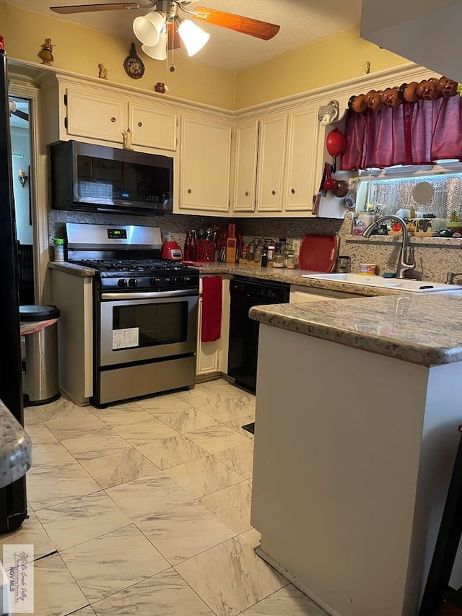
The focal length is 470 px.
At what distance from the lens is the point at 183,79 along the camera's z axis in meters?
3.81

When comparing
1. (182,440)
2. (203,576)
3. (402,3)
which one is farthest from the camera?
(182,440)

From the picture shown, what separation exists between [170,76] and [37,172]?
51.4 inches

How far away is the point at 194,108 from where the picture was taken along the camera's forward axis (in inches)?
146

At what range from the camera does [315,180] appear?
336cm

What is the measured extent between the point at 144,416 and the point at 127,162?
1.79 metres

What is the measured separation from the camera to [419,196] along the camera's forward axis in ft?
10.0

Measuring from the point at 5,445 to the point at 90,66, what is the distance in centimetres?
349

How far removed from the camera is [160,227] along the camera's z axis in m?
3.97

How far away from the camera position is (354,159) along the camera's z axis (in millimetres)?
3287

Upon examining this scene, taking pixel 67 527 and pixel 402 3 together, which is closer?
pixel 402 3

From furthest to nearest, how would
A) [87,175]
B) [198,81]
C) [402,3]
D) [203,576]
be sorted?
[198,81] → [87,175] → [203,576] → [402,3]

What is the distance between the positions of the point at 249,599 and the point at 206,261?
2.92m

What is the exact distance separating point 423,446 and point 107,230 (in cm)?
299

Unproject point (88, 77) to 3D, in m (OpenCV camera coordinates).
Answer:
(-0.96, -1.55, 3.17)

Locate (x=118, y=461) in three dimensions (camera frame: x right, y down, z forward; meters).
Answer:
(-0.58, 0.80, 2.43)

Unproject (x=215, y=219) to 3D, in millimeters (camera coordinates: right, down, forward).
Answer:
(-143, -812, 4328)

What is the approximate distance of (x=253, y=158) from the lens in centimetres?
385

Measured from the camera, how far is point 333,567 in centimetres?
146

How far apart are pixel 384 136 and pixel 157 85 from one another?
1.70 metres

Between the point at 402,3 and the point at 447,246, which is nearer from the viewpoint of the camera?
the point at 402,3

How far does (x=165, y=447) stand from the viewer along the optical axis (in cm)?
261
